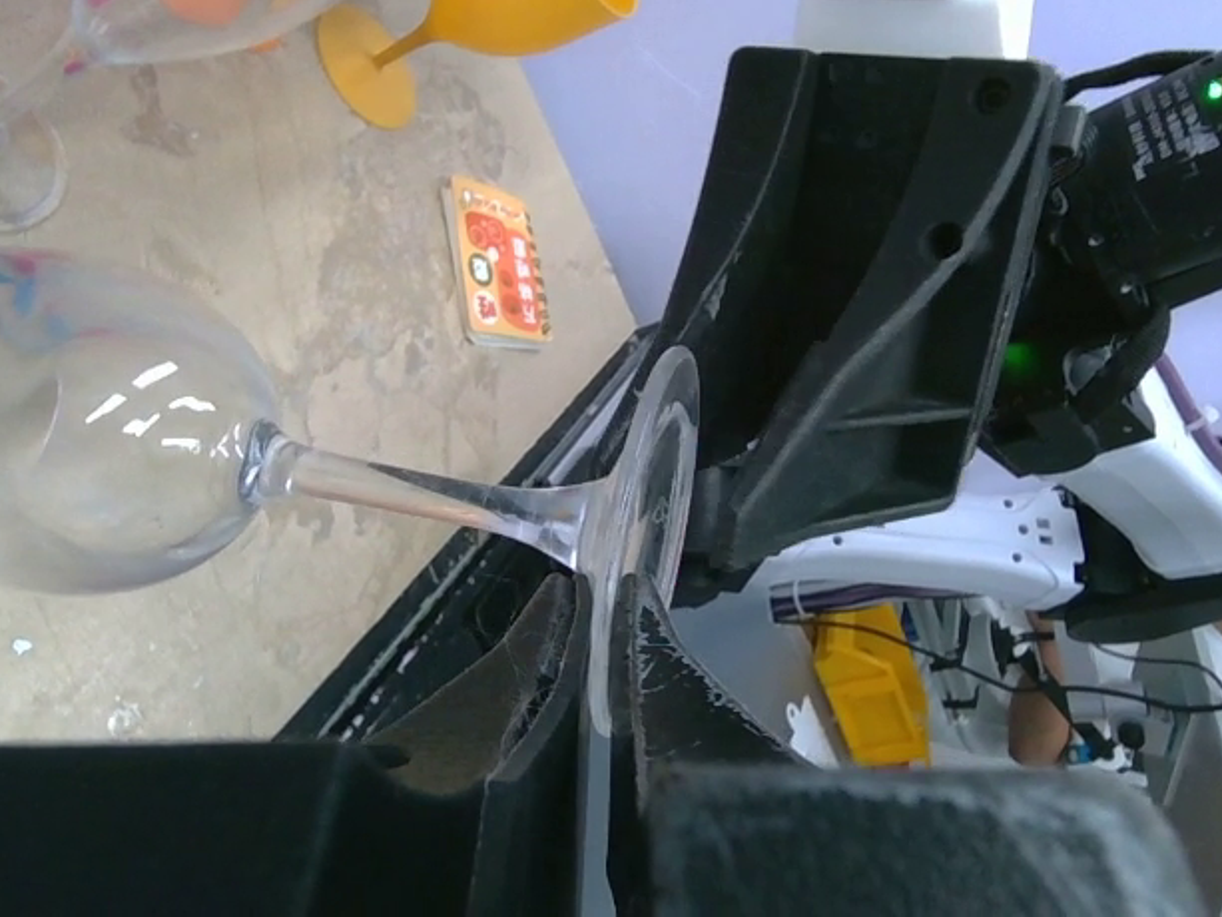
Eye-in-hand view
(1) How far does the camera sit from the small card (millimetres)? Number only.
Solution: 572
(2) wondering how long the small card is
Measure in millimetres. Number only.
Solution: 112
